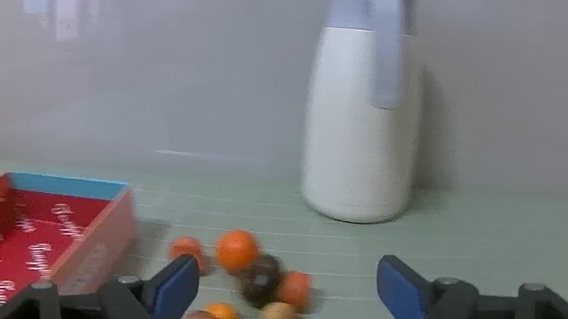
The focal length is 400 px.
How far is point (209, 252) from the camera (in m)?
0.370
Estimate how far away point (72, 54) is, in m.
0.531
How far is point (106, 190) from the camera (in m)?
0.368
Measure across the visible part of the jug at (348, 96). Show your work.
Real size ≈ 12.6 cm
Opposite edges: (308, 93), (422, 103)
Apparent size = √((422 - 308)² + (103 - 93)²) = 114 px
